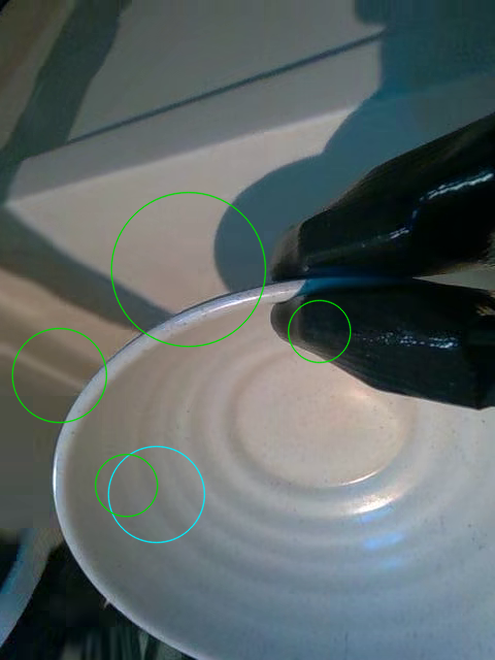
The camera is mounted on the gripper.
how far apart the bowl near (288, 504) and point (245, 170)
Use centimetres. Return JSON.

{"result_cm": 13.9}

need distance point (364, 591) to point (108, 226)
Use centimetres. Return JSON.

{"result_cm": 21.2}

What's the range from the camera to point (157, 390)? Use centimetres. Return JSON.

{"result_cm": 12.9}

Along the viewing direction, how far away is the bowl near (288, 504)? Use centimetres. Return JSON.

{"result_cm": 17.2}

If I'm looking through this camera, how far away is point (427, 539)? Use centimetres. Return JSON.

{"result_cm": 16.2}

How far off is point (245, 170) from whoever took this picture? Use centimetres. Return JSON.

{"result_cm": 17.5}

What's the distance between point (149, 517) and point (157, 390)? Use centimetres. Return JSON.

{"result_cm": 5.5}

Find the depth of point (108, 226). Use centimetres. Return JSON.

{"result_cm": 22.9}

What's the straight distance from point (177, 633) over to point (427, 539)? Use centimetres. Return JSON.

{"result_cm": 10.0}

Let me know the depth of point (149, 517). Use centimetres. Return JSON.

{"result_cm": 15.1}

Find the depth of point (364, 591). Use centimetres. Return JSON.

{"result_cm": 16.8}

